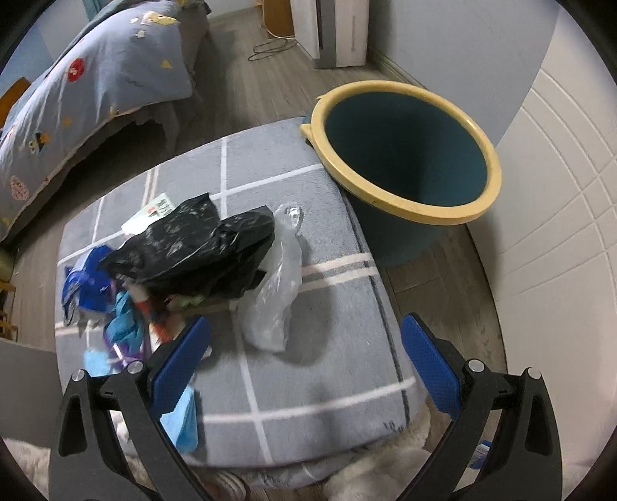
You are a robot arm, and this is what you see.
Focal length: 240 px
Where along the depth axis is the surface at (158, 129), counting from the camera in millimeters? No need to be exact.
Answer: About 710 mm
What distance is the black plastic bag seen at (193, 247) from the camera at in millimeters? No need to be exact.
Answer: About 152 mm
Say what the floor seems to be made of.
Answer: The floor seems to be made of wood or wood-look planks.
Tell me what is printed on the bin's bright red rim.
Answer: The bin's rim is not red but a yellowish tan, and no print is visible on it.
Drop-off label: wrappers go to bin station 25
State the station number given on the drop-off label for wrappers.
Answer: The label gives station 25.
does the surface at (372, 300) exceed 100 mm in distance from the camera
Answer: Yes
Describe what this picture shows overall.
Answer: A gripper with blue-padded fingers is held over a grey checked padded surface scattered with plastic bags and wrappers, next to an open bin and with a bed in the background.
